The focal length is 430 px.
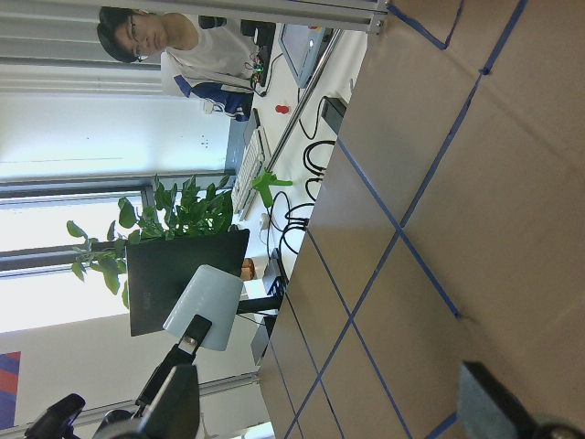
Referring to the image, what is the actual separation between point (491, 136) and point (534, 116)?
5.5cm

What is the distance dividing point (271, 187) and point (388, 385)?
76.0 cm

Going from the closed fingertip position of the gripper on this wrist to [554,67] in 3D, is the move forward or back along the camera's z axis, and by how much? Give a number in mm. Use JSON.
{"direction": "forward", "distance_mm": 240}

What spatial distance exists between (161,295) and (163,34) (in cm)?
88.1

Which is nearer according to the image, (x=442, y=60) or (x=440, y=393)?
(x=442, y=60)

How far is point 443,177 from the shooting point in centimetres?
54.7

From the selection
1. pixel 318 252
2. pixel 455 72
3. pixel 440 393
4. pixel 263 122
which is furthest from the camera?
pixel 263 122

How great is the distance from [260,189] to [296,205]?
0.108 meters

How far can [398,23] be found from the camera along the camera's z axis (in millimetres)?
600

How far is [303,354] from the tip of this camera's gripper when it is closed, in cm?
91.4

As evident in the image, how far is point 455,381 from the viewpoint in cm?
56.1

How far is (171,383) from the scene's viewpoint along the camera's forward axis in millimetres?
131

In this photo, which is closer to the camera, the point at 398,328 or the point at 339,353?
the point at 398,328

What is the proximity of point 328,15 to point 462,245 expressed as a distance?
1.168ft

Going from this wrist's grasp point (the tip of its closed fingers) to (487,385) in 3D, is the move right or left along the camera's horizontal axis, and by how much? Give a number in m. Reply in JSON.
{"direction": "right", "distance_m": 0.046}

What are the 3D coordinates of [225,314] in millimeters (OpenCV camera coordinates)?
(-89, 122, 546)

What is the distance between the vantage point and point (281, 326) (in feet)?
3.839

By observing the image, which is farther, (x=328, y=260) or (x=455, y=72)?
(x=328, y=260)

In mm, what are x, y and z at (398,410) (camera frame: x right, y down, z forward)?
(169, 308, 686)

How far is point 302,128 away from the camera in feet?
3.509

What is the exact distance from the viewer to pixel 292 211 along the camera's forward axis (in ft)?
3.670

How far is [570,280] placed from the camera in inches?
15.87

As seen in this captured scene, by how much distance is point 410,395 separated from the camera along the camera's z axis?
653 mm

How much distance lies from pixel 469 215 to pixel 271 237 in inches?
36.31

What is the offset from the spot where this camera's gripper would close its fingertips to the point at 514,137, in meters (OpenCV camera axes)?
(0.220, -0.144, 0.287)

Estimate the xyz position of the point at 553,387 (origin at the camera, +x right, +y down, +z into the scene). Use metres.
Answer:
(0.263, 0.171, 0.429)

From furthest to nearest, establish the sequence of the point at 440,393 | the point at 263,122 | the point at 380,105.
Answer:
the point at 263,122 > the point at 380,105 > the point at 440,393
